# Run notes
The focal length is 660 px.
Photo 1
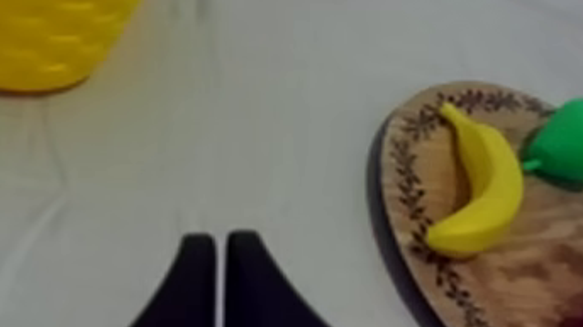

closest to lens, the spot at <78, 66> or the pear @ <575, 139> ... the spot at <78, 66>
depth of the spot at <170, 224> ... 36.1cm
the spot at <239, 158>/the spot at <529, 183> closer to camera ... the spot at <239, 158>
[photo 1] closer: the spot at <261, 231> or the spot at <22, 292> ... the spot at <22, 292>
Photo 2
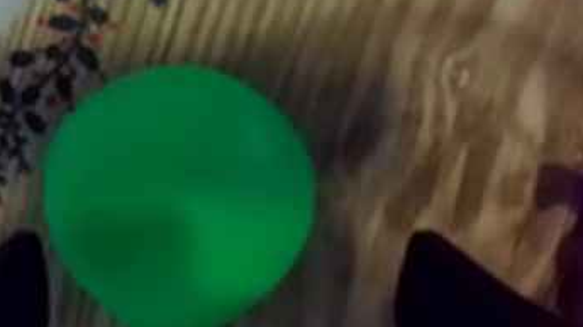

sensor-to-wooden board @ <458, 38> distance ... 20.8cm
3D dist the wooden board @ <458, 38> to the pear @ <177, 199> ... 11.3cm
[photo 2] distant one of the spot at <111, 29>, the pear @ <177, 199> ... the spot at <111, 29>
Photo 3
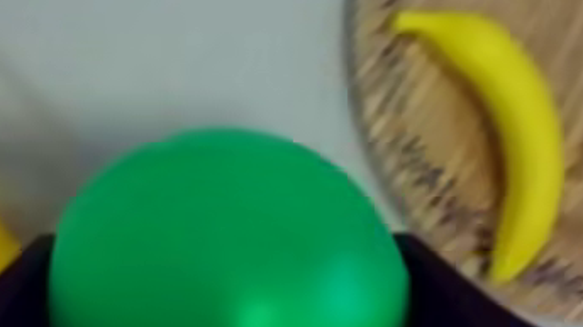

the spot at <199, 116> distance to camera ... 37.8cm
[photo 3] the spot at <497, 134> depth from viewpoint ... 36.5cm
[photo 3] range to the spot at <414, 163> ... 36.3cm
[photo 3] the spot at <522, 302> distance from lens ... 37.0cm
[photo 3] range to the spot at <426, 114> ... 36.2cm
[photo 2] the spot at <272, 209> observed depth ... 15.6cm
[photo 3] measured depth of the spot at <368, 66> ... 35.9cm
